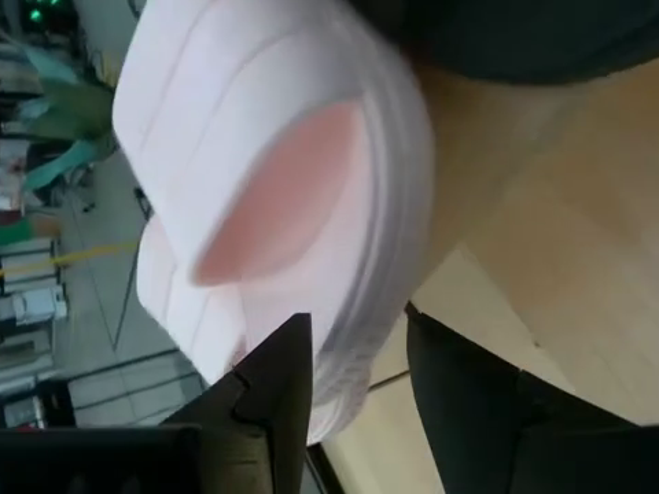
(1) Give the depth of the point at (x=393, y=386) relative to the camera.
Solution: About 0.40 m.
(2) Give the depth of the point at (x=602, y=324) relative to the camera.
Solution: About 0.26 m.
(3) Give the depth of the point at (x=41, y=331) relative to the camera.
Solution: About 4.10 m.
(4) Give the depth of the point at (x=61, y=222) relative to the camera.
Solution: About 4.04 m.
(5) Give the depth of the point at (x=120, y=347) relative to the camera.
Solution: About 3.95 m.
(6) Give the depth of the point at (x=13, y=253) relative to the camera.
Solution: About 3.81 m.
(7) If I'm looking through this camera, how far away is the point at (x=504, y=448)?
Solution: About 0.06 m.
